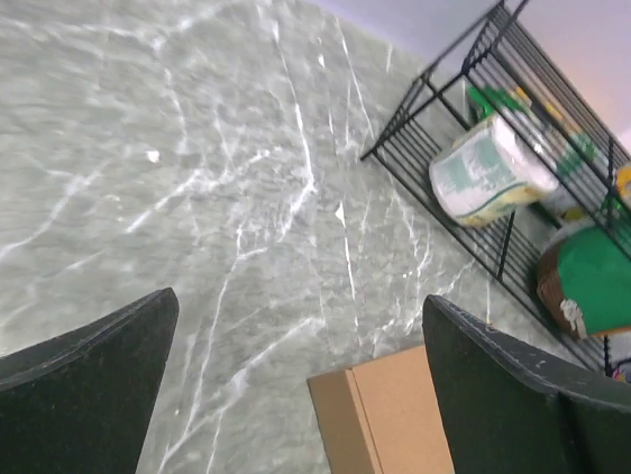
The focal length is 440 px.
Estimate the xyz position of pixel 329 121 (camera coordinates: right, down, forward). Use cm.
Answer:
(1.5, -12.2, 47.1)

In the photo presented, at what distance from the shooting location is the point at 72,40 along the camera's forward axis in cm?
34.2

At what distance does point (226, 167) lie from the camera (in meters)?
0.37

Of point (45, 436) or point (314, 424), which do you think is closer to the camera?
point (45, 436)

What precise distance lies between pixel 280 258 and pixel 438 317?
245 mm

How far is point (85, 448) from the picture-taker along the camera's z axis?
0.300 ft

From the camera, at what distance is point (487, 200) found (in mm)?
457

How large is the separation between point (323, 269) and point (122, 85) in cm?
22.2

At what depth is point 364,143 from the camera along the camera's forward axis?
1.600 feet

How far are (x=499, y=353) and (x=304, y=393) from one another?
260mm

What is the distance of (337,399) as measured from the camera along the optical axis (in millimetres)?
305

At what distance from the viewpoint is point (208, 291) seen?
0.32 metres

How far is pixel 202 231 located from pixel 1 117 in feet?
0.49

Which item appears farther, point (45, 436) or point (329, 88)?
point (329, 88)

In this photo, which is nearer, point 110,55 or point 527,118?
point 110,55

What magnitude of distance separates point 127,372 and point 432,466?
0.857 feet

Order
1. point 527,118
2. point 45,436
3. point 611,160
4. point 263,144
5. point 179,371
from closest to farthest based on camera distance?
point 45,436
point 179,371
point 263,144
point 527,118
point 611,160

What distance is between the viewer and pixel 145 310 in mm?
123

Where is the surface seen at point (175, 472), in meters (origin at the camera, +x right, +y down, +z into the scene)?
(-0.086, 0.144, 0.263)

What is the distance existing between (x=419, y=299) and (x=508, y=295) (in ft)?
0.51

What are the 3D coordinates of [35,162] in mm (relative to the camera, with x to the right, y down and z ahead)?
(-186, -50, 291)

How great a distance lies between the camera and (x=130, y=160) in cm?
32.9

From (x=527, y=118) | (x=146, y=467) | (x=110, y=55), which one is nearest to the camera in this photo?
(x=146, y=467)
